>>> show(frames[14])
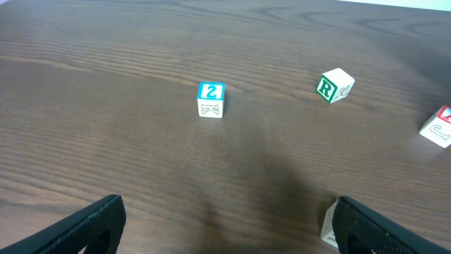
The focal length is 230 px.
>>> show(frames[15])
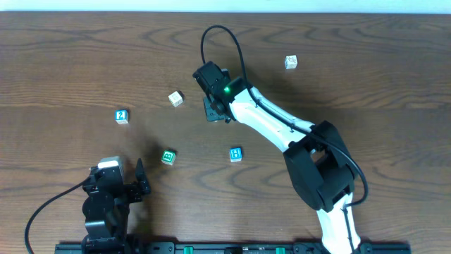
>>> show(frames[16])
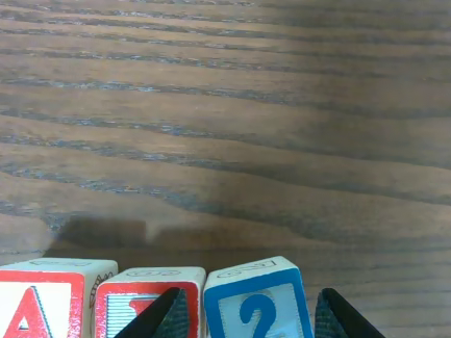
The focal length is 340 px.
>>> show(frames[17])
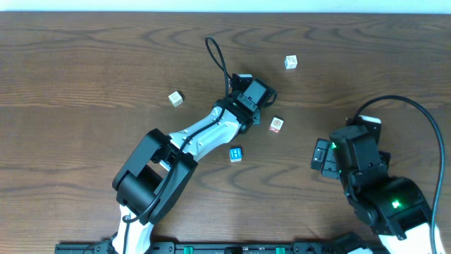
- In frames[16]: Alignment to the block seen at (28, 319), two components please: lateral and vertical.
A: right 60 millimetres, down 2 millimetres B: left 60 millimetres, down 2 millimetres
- B
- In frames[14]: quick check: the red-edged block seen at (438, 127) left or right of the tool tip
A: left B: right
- B
